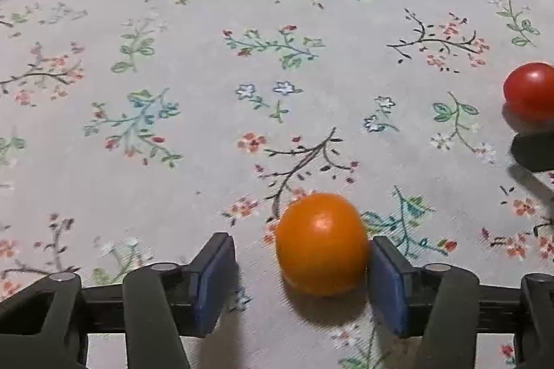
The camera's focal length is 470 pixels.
Moving the floral cloth located at column 118, row 66 which way, left or right, would make it more off-centre in the picture? Answer in JSON.

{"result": "left"}

If this photo were mirrored side-to-side, on which side of centre would the floral cloth located at column 118, row 66 be: right or left? Answer in JSON.

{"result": "right"}

